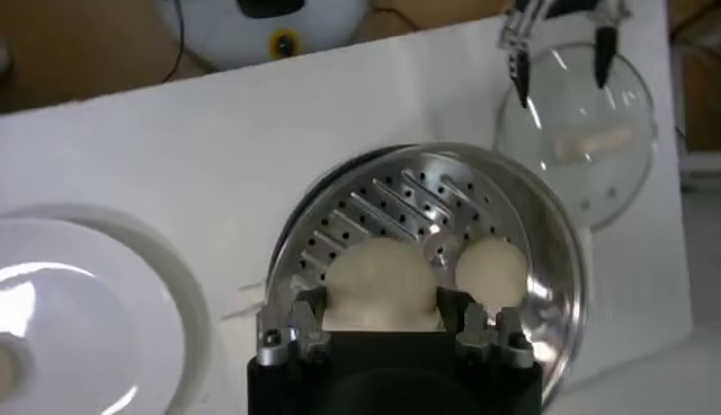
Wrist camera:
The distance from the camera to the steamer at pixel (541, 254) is 36.8 cm.
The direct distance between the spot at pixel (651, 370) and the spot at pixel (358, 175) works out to 63.5 cm.
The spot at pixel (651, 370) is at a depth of 61.5 cm.
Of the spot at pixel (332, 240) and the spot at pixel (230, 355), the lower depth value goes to the spot at pixel (332, 240).
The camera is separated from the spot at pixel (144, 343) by 45.8 cm.
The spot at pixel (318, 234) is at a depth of 35.4 cm.
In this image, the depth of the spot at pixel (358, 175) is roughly 34.5 cm.
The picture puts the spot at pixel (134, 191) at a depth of 44.7 cm.
